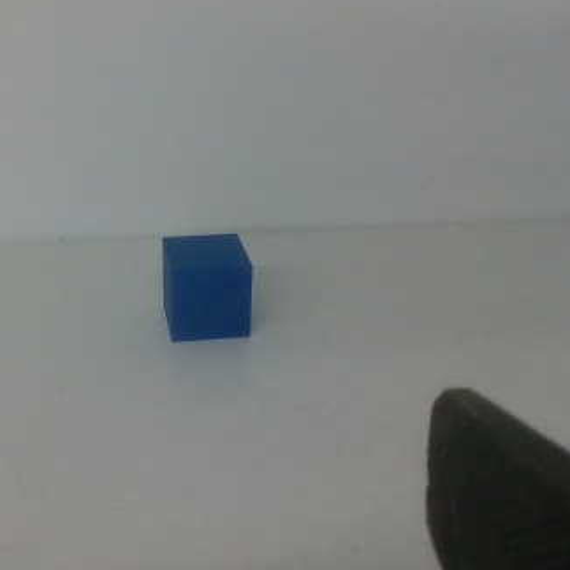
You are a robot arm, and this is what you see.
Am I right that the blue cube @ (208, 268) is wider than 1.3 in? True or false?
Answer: True.
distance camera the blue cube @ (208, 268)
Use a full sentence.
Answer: The blue cube @ (208, 268) appears at a camera distance of 482 mm.
